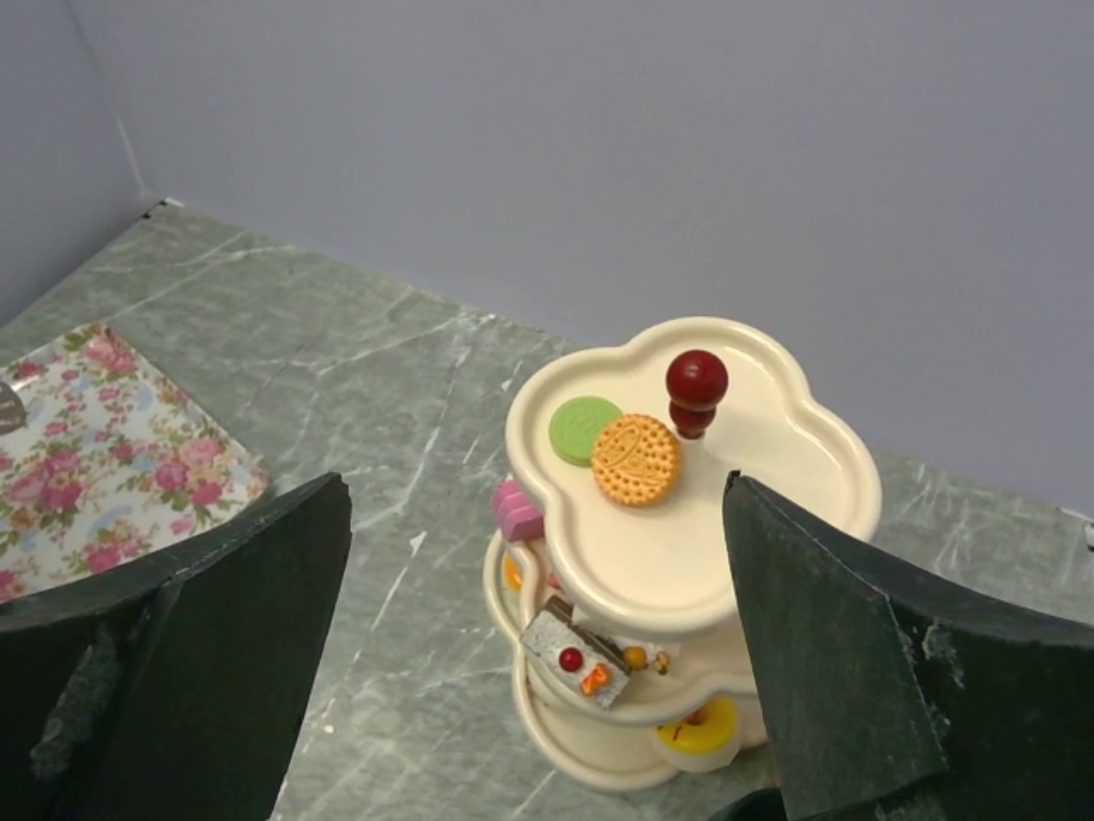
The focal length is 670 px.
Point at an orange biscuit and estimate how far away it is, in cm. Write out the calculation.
Location: (636, 452)
Endpoints: (635, 414), (635, 505)
Size in the image = 505 − 414 = 91 px
Actual size ≈ 4.7 cm
Depth = focal length × actual size / size in the image = 670 × 4.7 / 91 = 34.6 cm
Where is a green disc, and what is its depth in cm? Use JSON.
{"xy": [578, 419], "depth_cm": 38.6}
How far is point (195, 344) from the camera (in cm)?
70.4
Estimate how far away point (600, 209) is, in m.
0.632
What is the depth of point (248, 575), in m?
0.101
